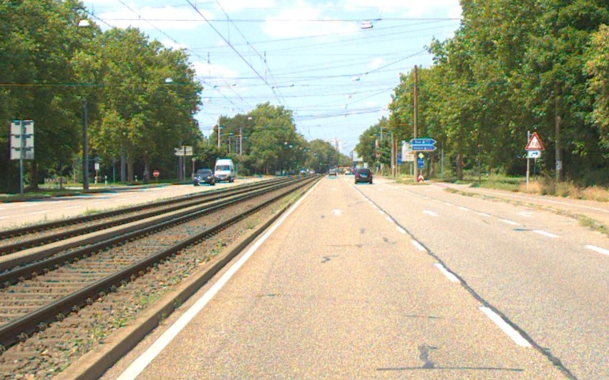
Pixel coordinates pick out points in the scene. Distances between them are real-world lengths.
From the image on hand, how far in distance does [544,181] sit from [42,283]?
182 ft

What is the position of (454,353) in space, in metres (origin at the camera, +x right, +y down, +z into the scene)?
(1.33, 1.39, 10.25)

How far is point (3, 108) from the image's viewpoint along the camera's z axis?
238 ft

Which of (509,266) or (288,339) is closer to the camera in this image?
(288,339)

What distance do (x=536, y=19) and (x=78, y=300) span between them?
50.0 metres

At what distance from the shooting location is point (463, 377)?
354 inches

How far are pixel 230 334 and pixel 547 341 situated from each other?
3074 millimetres

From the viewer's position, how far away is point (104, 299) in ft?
46.1

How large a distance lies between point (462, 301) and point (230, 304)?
9.37 ft

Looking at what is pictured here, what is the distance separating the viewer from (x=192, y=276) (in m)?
17.0

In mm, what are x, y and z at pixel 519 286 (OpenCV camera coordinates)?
(3063, 1307, 16317)

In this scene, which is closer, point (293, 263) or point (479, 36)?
point (293, 263)

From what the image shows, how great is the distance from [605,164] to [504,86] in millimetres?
15761

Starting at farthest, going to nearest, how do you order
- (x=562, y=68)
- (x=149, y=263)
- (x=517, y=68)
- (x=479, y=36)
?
(x=479, y=36) > (x=517, y=68) > (x=562, y=68) > (x=149, y=263)

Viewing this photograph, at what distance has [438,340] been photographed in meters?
11.0

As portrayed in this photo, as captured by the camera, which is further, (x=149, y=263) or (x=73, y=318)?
(x=149, y=263)

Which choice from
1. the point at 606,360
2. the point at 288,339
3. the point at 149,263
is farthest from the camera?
the point at 149,263

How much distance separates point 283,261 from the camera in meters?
20.2

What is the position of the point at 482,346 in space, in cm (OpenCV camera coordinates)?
(165, 138, 1068)

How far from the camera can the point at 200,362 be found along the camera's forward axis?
9757mm

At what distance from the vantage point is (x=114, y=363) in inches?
360

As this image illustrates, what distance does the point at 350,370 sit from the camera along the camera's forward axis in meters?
9.30

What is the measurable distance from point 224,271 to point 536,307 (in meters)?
5.77
